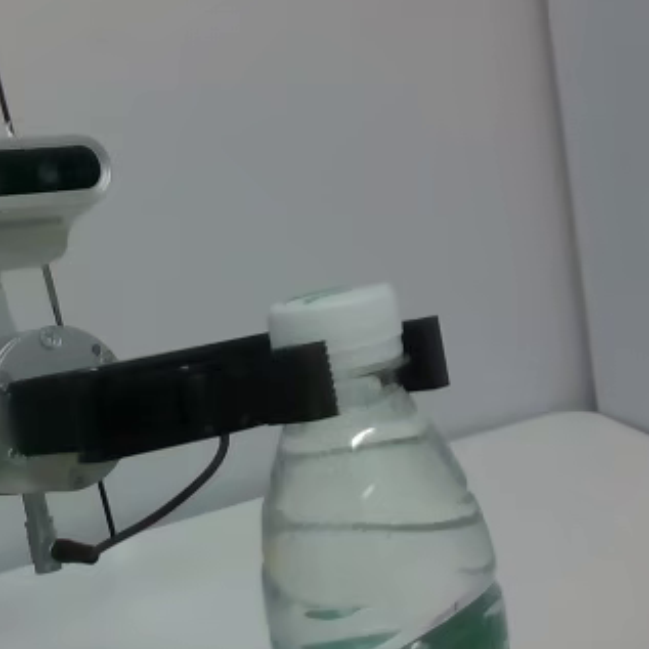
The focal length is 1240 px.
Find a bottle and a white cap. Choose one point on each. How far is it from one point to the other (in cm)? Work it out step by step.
Bottle: pixel (357, 602), depth ≈ 32.9 cm
White cap: pixel (357, 322), depth ≈ 32.6 cm
Gap in the image plane ≈ 7.4 cm
Depth gap = 32.9 − 32.6 = 0.3 cm
Distance = √(gap in the image plane² + depth gap²) = √(7.4² + 0.3²) = 7.4 cm
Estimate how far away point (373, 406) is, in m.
0.33
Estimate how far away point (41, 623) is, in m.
0.75
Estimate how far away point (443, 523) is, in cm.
33.1
